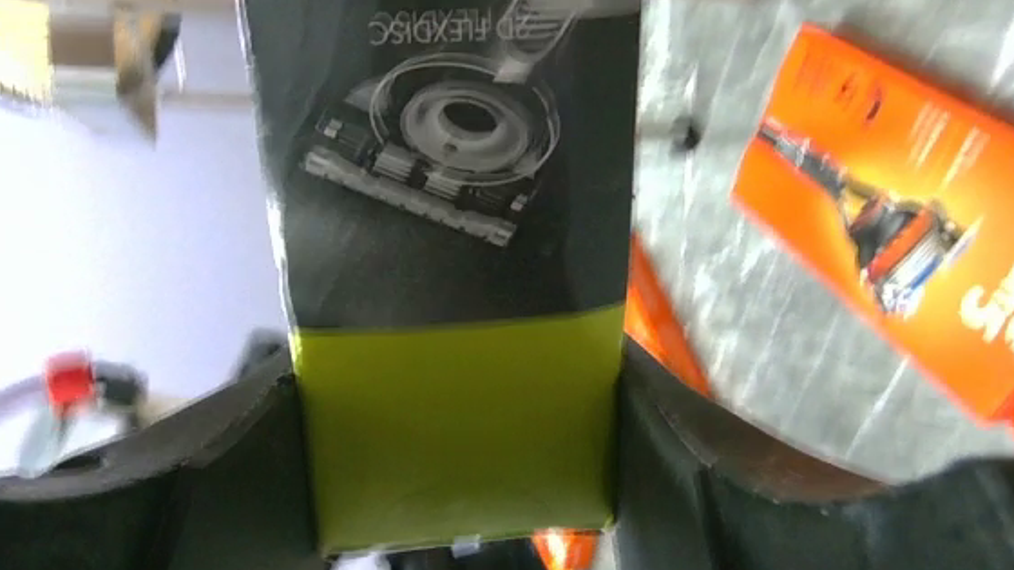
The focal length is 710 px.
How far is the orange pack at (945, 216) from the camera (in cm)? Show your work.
Real span ≈ 9.9 cm
Edge pixels: (880, 329), (1001, 121)
Apparent span = sqrt((1001 - 880)^2 + (329 - 121)^2) = 241 px
Distance from the camera = focal length * real span / apparent span = 710 * 9.9 / 241 = 29.2 cm
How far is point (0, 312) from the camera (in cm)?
79.6
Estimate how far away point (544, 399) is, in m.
0.112
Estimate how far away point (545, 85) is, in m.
0.097
